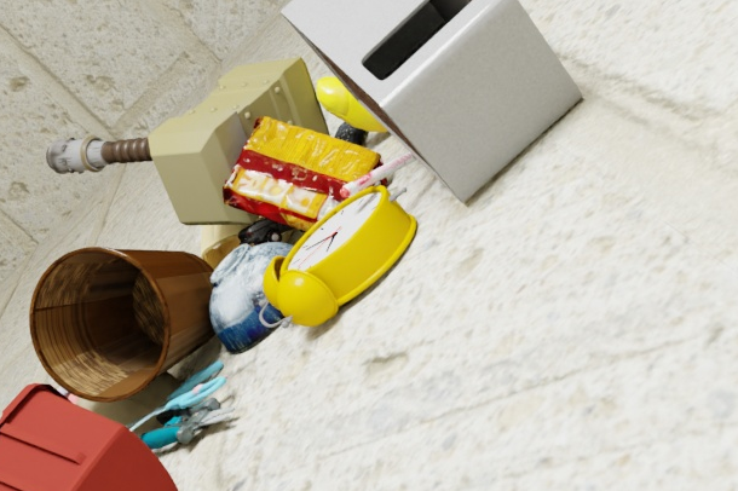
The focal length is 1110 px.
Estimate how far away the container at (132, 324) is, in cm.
101.0
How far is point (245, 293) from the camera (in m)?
0.967
